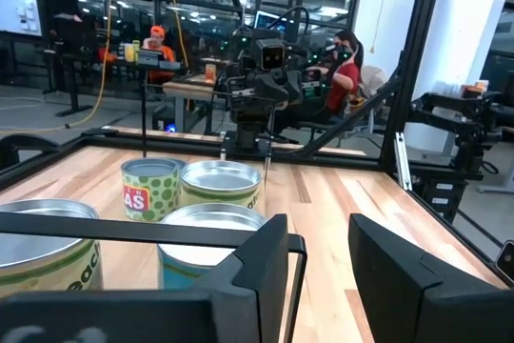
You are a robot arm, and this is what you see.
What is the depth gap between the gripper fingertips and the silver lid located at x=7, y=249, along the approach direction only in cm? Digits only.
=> 2.3
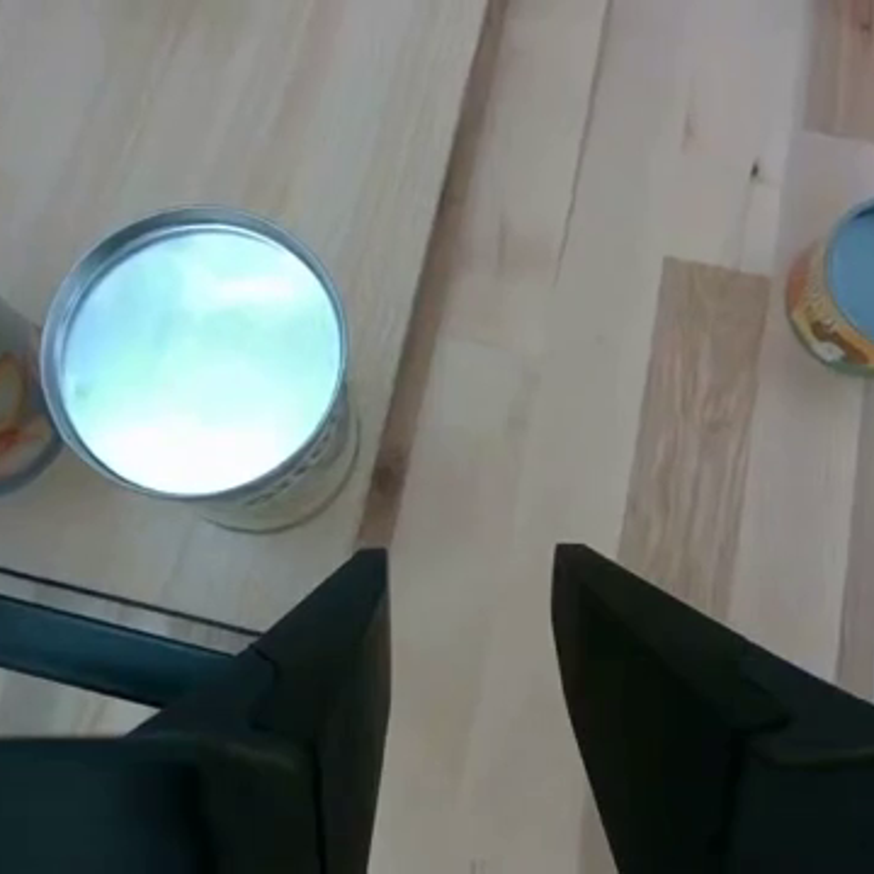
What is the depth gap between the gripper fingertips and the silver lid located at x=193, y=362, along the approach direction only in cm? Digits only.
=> 7.5
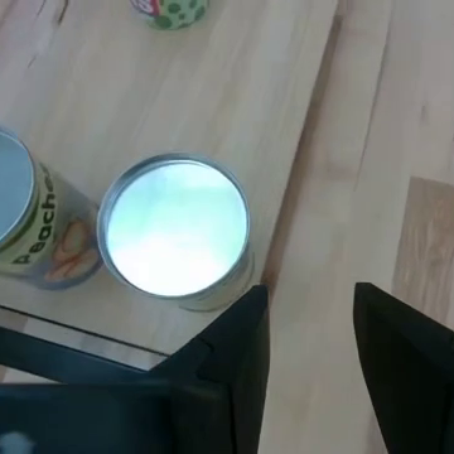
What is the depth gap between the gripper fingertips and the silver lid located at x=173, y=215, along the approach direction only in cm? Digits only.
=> 8.0
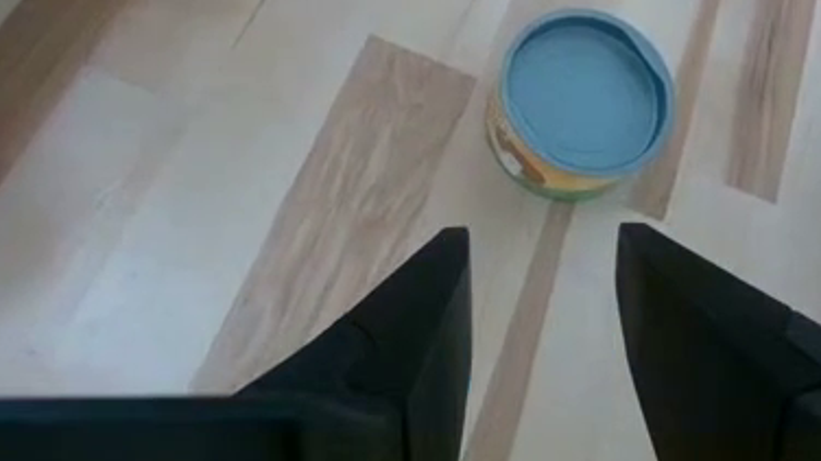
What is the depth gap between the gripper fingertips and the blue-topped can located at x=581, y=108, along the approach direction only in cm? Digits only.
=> 14.8
